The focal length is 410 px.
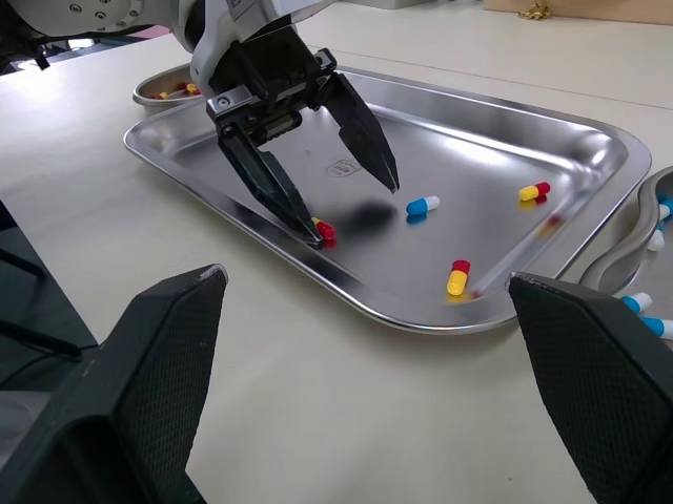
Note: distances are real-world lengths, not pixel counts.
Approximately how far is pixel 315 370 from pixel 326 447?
0.105 ft

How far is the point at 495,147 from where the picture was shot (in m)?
0.286

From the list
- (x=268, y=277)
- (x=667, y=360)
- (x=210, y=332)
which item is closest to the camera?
(x=667, y=360)

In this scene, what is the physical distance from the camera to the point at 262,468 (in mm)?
134

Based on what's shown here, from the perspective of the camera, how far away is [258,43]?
0.207m

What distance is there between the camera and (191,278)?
0.085 metres

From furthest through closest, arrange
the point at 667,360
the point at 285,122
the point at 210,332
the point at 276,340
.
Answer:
the point at 285,122 → the point at 276,340 → the point at 210,332 → the point at 667,360

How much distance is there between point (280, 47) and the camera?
212mm

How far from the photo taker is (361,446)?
0.447ft

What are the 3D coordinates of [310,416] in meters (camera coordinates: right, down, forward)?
(-0.009, 0.058, 0.147)

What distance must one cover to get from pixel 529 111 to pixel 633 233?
0.429ft

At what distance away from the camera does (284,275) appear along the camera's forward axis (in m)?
0.207

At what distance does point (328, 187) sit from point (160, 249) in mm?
108

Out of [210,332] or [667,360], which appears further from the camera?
[210,332]

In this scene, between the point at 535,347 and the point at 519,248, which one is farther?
the point at 519,248

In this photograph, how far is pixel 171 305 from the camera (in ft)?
0.236

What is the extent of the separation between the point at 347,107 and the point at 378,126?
0.021m

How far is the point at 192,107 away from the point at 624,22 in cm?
53.9

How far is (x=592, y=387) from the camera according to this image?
0.070 metres

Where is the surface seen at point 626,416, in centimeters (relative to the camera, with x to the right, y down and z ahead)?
(4.5, 2.5, 6.3)

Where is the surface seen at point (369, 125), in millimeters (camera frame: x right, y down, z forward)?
(19, -74, 234)
